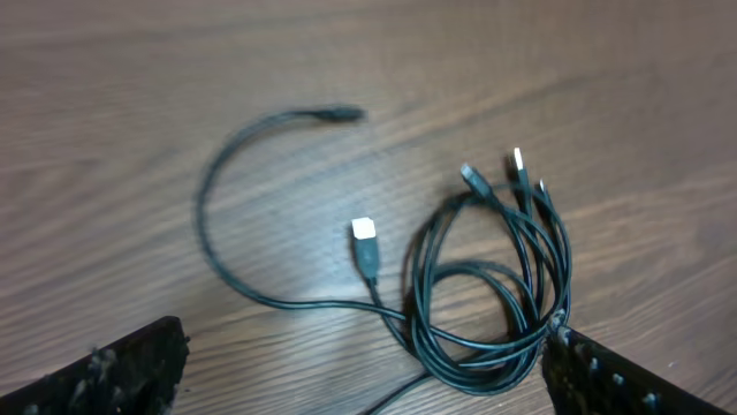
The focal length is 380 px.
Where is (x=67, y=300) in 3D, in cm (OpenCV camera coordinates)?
(-18.3, 5.5, 22.4)

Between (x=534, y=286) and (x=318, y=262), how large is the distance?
171 millimetres

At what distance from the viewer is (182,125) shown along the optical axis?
0.26 meters

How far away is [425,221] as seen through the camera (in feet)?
0.93

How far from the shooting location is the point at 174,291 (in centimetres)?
23.8

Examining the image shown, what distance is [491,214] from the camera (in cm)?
29.8

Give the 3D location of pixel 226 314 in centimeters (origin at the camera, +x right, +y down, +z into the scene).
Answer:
(-9.3, 6.8, 24.1)

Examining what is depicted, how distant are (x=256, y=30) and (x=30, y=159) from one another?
17.4 cm

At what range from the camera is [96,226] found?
9.26 inches

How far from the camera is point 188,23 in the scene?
0.904 feet

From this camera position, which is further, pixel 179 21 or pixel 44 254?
pixel 179 21

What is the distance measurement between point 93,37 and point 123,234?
0.14m

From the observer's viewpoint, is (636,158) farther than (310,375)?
Yes

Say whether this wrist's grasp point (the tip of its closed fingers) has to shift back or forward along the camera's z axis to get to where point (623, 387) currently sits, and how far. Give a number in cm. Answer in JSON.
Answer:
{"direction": "back", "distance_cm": 2.8}

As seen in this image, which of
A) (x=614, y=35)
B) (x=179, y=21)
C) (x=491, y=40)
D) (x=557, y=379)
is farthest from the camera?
(x=614, y=35)

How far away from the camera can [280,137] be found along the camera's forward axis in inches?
10.75

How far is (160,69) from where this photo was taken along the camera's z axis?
264mm

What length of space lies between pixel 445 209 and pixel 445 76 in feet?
0.38

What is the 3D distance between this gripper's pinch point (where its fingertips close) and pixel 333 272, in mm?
169

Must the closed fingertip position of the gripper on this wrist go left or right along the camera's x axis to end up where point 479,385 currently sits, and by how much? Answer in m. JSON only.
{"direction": "right", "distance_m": 0.075}

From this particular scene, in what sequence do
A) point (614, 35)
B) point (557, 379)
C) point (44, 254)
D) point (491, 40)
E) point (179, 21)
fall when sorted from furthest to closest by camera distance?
point (614, 35)
point (491, 40)
point (179, 21)
point (44, 254)
point (557, 379)

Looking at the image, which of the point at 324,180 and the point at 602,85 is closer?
the point at 324,180

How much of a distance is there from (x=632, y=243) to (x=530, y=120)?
13.9 cm

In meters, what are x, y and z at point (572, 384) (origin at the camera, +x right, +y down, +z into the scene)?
(0.045, 0.039, 0.083)

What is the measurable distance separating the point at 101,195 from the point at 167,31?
0.417ft

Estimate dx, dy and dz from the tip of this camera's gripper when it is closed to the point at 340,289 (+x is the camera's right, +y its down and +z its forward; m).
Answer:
(-0.020, 0.023, 0.165)

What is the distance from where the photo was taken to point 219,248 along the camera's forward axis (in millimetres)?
249
